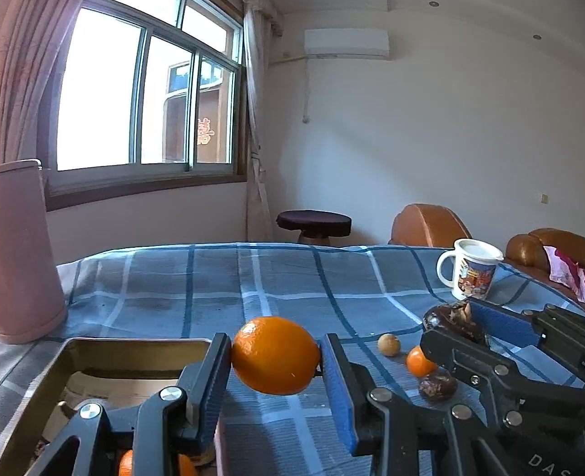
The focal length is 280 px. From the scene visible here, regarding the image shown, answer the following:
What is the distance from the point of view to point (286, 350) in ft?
0.345

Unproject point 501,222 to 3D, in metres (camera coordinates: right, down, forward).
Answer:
(2.033, -0.209, 2.160)

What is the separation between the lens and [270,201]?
2792 millimetres

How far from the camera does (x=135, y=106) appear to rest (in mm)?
1230

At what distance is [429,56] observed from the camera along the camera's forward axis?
2023 millimetres

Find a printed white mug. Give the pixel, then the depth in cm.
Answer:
(472, 273), 41.0 cm

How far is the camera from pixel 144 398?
18.8 cm

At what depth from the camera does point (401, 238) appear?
1.821m

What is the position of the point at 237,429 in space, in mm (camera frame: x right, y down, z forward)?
(-40, 147, 175)

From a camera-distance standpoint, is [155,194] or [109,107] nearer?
[109,107]

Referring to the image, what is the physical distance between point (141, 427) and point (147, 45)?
5.852ft

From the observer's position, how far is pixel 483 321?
0.135 metres

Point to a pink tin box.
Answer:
(43, 391)

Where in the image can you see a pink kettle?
[14,255]

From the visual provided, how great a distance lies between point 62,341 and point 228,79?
2463 millimetres

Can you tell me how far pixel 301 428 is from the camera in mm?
179

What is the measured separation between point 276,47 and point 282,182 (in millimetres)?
1461

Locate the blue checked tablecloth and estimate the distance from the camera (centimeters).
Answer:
(270,282), 41.4 centimeters

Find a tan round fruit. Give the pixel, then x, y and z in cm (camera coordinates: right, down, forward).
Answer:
(388, 344), at (10.8, 11.5, 28.1)

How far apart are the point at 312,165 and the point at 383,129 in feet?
2.517

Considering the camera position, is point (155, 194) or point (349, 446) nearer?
point (349, 446)

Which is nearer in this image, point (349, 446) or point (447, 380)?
point (349, 446)
